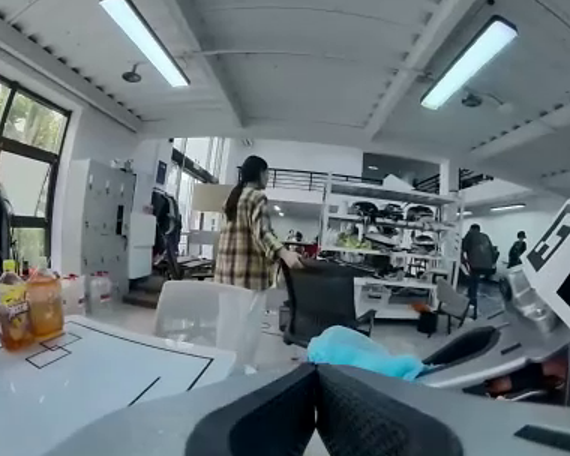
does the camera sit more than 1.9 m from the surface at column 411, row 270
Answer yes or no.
Yes.
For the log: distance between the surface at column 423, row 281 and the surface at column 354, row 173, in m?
2.70 m.
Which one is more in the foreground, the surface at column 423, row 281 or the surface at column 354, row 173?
The surface at column 423, row 281.
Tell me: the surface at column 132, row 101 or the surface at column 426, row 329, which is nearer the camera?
The surface at column 426, row 329.
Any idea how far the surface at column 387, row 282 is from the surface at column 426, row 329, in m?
0.85 m.
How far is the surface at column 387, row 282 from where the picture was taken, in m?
2.70 m.
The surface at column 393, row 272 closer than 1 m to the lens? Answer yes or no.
No.
